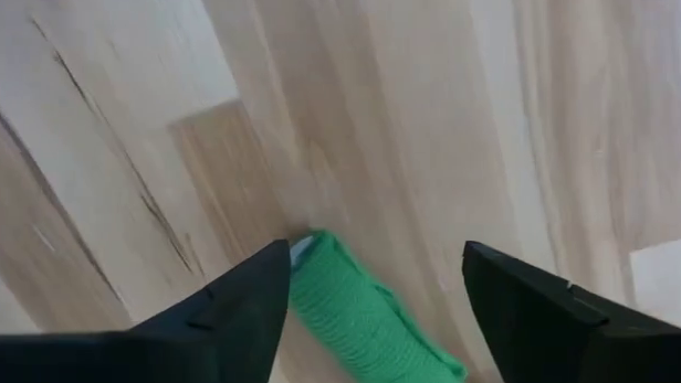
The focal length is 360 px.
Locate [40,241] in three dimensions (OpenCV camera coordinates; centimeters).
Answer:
(-13.0, 2.2, 15.8)

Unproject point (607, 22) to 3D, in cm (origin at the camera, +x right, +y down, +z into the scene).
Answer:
(9.6, -6.1, 12.7)

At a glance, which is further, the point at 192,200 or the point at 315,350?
the point at 315,350

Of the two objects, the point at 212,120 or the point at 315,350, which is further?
the point at 315,350

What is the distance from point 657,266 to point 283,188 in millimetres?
167

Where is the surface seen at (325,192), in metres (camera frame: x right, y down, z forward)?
(-0.006, 0.000, 0.148)

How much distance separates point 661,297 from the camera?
0.521 ft

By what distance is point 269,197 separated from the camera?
0.490 ft

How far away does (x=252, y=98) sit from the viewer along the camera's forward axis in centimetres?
13.8

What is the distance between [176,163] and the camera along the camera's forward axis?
0.146 meters

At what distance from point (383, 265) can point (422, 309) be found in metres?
0.030

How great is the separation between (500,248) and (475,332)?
4.4 cm

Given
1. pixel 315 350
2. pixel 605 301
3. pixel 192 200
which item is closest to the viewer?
pixel 605 301

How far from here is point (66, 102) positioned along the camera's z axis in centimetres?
14.0

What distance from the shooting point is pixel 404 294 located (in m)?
0.161

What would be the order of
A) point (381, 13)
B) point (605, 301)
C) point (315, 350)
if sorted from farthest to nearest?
point (315, 350), point (381, 13), point (605, 301)

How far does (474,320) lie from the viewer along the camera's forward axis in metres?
0.164

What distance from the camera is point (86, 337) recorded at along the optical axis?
37 mm

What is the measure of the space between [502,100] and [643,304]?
11.8 centimetres

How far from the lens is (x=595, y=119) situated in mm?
137

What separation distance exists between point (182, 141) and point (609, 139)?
0.169 metres

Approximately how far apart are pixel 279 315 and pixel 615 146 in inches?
5.62
